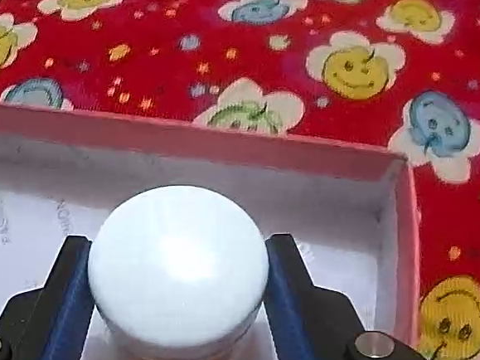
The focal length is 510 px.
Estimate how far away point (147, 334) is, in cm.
10.2
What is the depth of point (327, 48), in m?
0.201
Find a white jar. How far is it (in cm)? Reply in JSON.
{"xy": [179, 259], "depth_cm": 11.0}
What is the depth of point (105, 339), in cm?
14.3
